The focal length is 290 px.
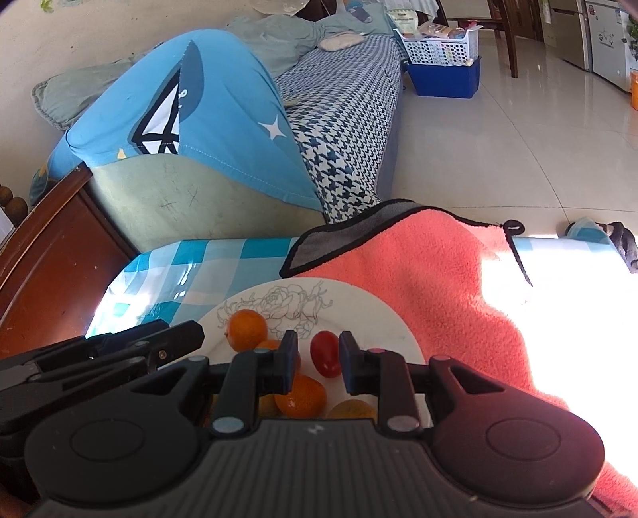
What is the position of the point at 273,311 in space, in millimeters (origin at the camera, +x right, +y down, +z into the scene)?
(-32, 35, 229)

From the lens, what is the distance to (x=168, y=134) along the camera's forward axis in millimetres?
246

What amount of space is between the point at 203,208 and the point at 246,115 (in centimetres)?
13.1

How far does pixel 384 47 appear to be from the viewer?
100.4 centimetres

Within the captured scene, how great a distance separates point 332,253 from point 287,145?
0.375 feet

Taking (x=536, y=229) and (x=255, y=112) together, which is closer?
(x=255, y=112)

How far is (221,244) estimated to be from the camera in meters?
0.33

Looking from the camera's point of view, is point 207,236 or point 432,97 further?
point 432,97

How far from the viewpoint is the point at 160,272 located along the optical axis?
351 millimetres

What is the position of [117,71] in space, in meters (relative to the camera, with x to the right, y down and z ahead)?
(-0.543, -0.537, 0.542)

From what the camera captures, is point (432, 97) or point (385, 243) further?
point (432, 97)

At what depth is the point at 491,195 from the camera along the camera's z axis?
2.338 ft

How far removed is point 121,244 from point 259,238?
0.855 feet

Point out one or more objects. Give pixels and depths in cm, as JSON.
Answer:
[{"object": "small red tomato", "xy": [325, 354], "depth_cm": 16.2}, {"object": "white plate", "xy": [371, 307], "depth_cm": 19.6}, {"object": "yellowish fruit", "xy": [353, 409], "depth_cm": 13.7}, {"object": "coral-pink towel", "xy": [431, 279], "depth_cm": 18.1}]

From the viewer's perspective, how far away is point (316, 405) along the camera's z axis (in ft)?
0.50

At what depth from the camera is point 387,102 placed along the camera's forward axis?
81.3 cm

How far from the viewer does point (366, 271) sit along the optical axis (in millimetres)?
219

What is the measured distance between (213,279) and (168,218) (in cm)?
12.1
